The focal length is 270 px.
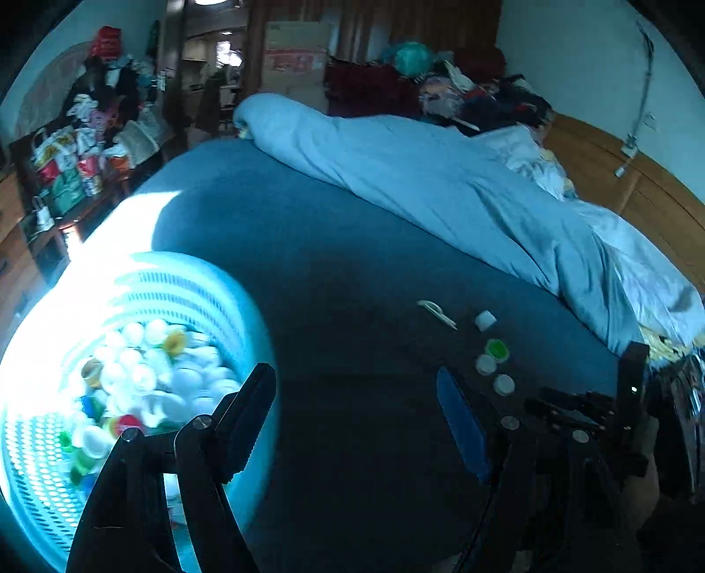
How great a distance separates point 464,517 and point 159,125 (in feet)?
7.172

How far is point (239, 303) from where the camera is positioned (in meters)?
0.213

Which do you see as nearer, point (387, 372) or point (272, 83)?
point (387, 372)

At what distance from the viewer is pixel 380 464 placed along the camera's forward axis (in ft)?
0.754

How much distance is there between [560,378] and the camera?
12.90 inches

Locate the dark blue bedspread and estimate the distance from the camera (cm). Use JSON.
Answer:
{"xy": [344, 273], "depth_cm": 42.8}

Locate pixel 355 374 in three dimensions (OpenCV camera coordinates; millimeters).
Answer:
(4, 87, 302)

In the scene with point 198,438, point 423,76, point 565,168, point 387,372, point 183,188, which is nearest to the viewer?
point 198,438

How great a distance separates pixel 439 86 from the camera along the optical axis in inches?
50.44

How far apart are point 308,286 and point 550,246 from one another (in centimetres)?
51.0

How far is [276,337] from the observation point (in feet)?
1.061

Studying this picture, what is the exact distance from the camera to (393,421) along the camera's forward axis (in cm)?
26.5

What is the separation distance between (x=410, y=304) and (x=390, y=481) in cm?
25.2

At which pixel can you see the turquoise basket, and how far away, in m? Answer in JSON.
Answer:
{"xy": [212, 304], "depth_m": 0.245}

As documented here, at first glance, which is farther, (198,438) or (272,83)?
(272,83)

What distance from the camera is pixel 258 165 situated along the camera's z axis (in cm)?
76.3

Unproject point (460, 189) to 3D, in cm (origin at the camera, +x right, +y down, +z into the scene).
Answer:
(29.2, -29.3, 64.7)

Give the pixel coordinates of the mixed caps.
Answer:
(146, 379)

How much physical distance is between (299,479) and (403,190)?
2.107 ft

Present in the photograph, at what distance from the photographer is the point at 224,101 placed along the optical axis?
2.923 meters
